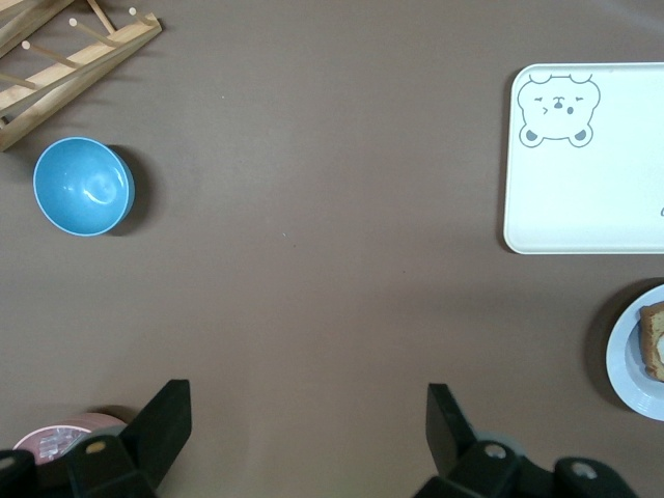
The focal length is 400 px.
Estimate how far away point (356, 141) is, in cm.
58.2
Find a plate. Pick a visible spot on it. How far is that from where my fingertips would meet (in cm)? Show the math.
Where the fingertips would meet: at (309, 405), depth ≈ 16.4 cm
Plate: at (641, 393), depth ≈ 60.0 cm
Forward = object depth - fingertip depth = 60.0 - 16.4 = 43.6 cm
Right of the fingertips ≈ 47.2 cm
Down from the fingertips ≈ 14.9 cm
Distance = √(forward² + right² + down²) = √(43.6² + 47.2² + 14.9²) = 66.0 cm
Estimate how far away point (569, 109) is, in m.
0.565
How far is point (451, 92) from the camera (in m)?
0.568
